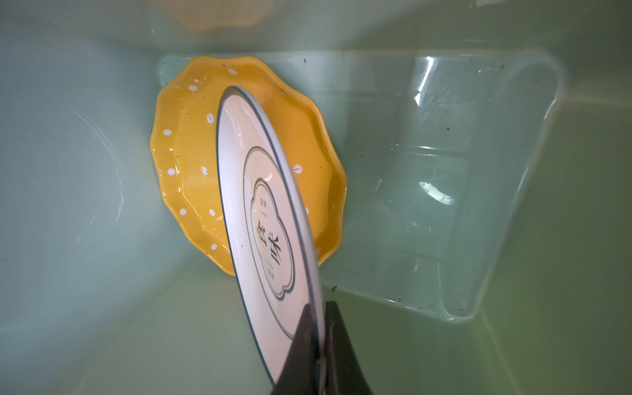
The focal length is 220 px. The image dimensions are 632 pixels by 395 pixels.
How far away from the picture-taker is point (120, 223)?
209mm

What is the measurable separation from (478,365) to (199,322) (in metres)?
0.230

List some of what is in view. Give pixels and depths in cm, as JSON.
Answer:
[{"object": "yellow dotted plate", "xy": [184, 137], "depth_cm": 20.7}, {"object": "tilted white plate", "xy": [260, 205], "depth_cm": 13.8}]

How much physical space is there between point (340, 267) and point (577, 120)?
0.192 metres

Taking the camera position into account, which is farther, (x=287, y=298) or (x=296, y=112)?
(x=296, y=112)

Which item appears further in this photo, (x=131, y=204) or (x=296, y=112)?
(x=131, y=204)

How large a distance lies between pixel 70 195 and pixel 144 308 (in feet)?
0.361

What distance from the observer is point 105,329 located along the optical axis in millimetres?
187

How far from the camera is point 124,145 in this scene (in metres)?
0.196

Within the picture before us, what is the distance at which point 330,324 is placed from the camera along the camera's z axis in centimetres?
7.5

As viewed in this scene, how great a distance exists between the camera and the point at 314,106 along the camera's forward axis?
0.492 ft

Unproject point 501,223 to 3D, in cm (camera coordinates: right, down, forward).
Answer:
(13.3, 2.4, 16.2)

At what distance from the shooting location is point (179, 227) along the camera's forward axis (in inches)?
10.12

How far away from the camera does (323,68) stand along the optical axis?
0.164 meters

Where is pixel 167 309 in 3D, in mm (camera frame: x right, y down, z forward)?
(-143, 106, 207)

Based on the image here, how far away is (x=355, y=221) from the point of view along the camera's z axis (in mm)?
198

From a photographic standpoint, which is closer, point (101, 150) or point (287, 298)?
point (287, 298)

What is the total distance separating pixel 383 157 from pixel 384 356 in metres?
0.147
